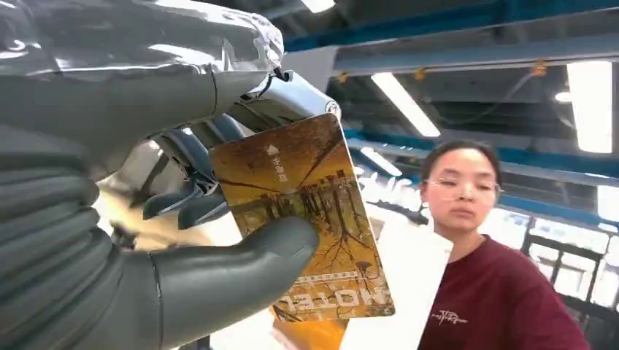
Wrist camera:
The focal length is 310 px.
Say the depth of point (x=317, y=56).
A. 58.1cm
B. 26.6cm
A

